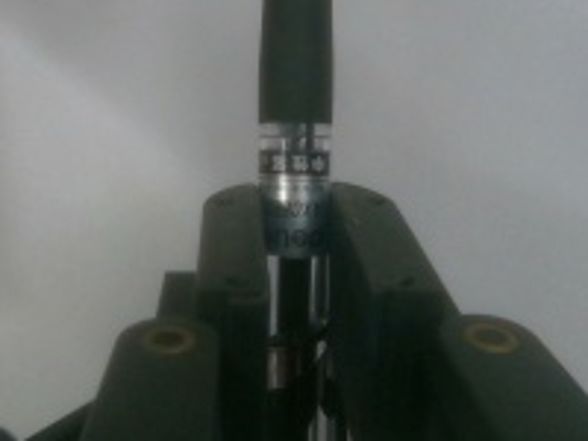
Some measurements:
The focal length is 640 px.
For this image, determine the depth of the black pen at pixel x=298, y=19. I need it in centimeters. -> 9 centimeters
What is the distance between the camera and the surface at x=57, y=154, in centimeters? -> 14 centimeters
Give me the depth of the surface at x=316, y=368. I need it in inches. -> 4 inches
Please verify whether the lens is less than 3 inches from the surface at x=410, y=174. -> no
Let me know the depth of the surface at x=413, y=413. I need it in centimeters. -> 8 centimeters
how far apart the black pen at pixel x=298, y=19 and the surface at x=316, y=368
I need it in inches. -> 2 inches
